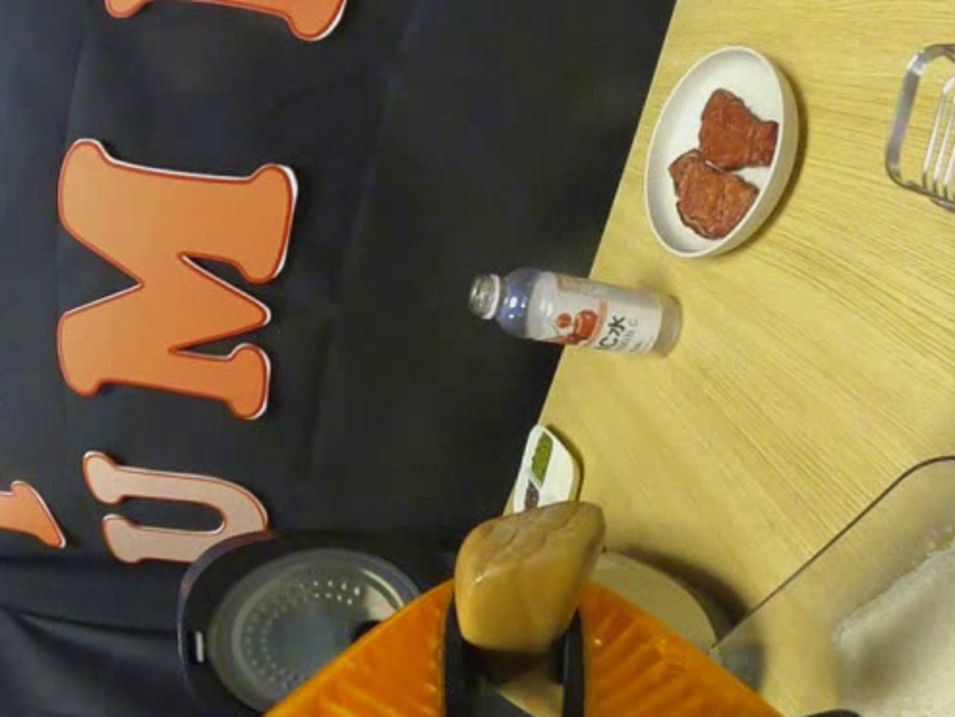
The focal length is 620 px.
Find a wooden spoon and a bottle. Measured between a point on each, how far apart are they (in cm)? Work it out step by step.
Wooden spoon: at (524, 574), depth ≈ 10.8 cm
Bottle: at (578, 314), depth ≈ 51.9 cm
Gap across the image ≈ 7.5 cm
Depth gap = 51.9 - 10.8 = 41.1 cm
Straight-line distance = sqrt(gap across the image^2 + depth gap^2) = sqrt(7.5^2 + 41.1^2) = 41.8 cm
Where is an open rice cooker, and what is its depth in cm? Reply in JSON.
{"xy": [289, 613], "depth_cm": 41.1}
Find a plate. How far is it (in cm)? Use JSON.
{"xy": [723, 149], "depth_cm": 50.6}
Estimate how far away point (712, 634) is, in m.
0.343
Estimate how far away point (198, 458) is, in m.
0.783
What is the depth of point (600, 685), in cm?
9.0
